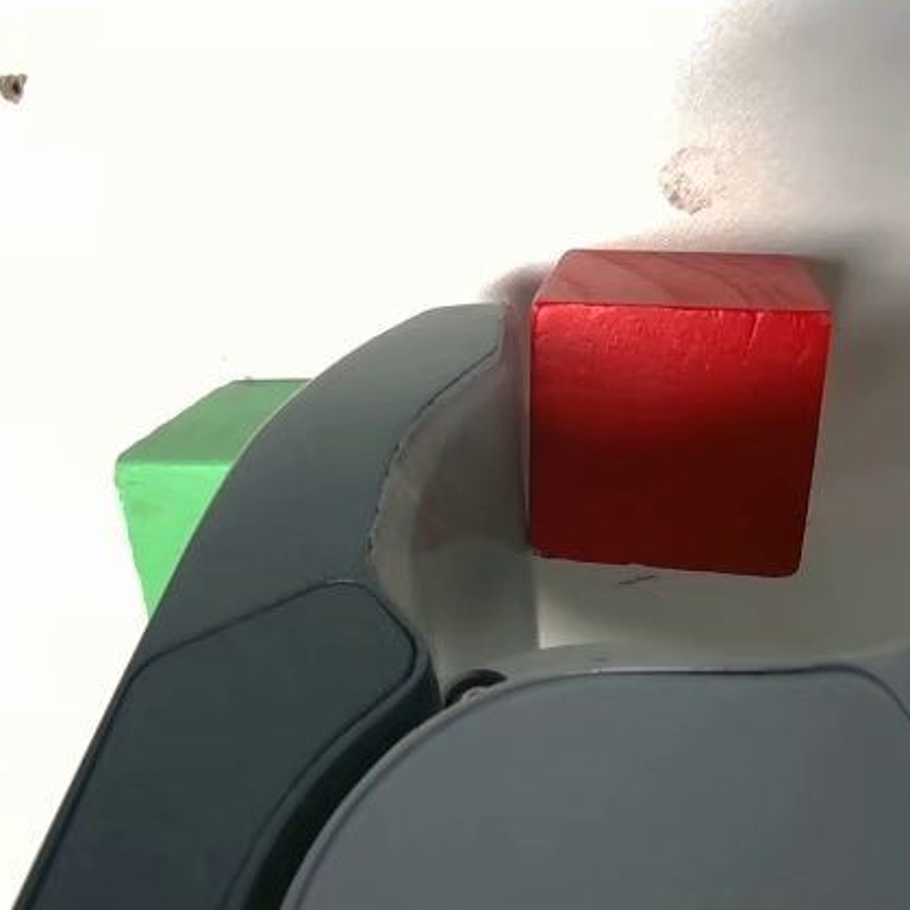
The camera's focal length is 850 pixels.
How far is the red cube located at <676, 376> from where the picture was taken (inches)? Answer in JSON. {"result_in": 4.6}
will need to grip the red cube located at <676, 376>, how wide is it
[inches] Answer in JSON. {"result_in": 1.5}
